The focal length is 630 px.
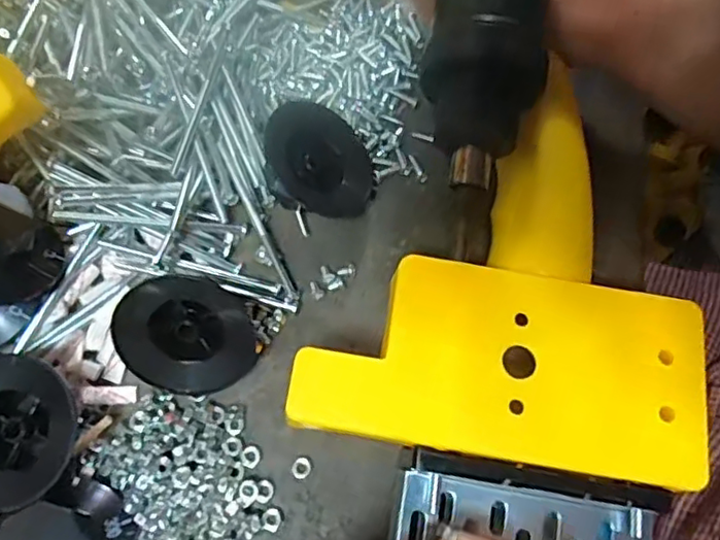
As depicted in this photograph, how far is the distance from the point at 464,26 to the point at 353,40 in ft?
0.29

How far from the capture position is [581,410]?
0.635 ft

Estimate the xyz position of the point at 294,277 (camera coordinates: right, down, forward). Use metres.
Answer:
(-0.026, 0.003, 0.249)

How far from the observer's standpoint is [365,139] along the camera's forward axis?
0.870ft

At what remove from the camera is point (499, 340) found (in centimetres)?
19.9

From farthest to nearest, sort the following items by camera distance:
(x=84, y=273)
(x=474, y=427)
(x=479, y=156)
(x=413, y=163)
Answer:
1. (x=413, y=163)
2. (x=84, y=273)
3. (x=479, y=156)
4. (x=474, y=427)

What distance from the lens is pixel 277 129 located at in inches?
9.40

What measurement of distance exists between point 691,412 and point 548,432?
4.4 cm

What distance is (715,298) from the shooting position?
0.44 m

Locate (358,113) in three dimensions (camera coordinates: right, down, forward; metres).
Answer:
(-0.001, -0.067, 0.267)

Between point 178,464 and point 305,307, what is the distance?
7.3 centimetres

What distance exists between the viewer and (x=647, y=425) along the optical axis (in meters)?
0.19

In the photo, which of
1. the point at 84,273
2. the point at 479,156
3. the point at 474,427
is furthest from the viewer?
the point at 84,273

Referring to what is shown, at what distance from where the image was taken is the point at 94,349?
23.0 centimetres

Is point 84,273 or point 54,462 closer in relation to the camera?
point 54,462

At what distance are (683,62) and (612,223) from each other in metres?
0.07

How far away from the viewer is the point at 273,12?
0.28m

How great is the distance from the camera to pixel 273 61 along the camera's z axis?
27.6cm

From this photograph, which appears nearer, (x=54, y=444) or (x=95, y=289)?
(x=54, y=444)

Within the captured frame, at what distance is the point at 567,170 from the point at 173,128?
0.513 ft

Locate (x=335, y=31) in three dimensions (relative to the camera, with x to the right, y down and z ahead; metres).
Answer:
(-0.011, -0.109, 0.285)

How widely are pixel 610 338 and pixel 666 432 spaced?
0.03m
